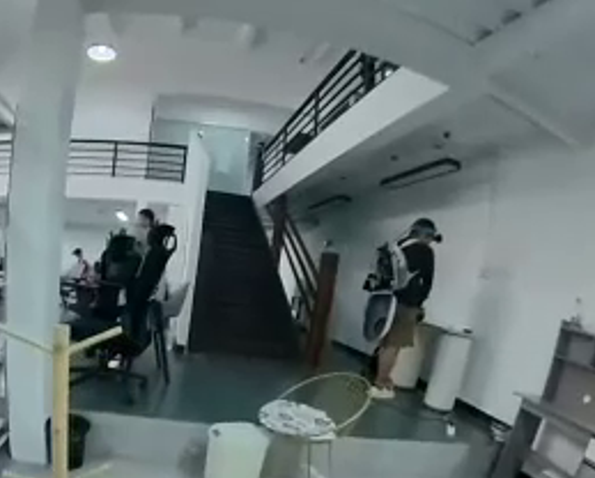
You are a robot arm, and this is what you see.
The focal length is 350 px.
For this image, is the camera closer to the surface at (173, 309) or not, when compared with the surface at (371, 168)?
Yep.
The surface at (12, 219) is how far from the camera in metres? Roughly is fine.
1.4 metres.
If you measured straight from the surface at (371, 168) to the surface at (173, 309) with a ruler, what would you get in metres? Roughly is fine.
3.3 metres.
